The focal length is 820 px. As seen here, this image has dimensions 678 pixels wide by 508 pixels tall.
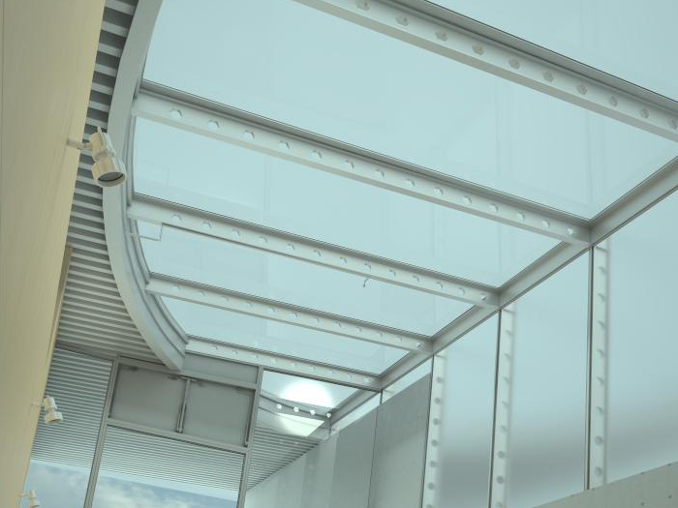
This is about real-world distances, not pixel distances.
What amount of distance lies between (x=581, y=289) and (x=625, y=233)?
710mm

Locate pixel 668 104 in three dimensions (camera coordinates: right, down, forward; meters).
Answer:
(2.61, -1.14, 6.93)

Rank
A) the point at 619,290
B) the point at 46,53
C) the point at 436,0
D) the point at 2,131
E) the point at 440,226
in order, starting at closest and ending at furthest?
the point at 2,131 → the point at 46,53 → the point at 436,0 → the point at 619,290 → the point at 440,226

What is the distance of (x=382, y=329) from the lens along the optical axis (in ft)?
36.6

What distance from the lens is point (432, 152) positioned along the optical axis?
771 centimetres

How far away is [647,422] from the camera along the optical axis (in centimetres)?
674

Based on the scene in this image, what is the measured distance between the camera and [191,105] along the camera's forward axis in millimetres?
7327

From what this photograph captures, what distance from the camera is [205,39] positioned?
6.72 m

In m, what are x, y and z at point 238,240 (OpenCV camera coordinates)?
(-1.04, -0.11, 8.92)

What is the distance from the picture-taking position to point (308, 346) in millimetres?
11942

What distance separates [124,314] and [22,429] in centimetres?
522

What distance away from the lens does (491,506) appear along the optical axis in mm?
8591

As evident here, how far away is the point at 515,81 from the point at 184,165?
10.6 feet

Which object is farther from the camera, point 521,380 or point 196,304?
point 196,304

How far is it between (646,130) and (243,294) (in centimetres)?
535

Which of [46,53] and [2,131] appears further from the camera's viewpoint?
[46,53]

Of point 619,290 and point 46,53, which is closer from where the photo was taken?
point 46,53

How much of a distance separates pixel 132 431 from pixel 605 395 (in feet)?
21.2

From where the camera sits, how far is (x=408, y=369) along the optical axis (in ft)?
39.0

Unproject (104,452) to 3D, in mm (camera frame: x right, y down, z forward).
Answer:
(-3113, 2572, 10726)

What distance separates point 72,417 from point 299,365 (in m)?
3.35

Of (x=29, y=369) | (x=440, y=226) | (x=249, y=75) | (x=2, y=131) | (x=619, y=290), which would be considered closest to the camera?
(x=2, y=131)

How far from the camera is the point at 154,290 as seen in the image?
10.2 meters
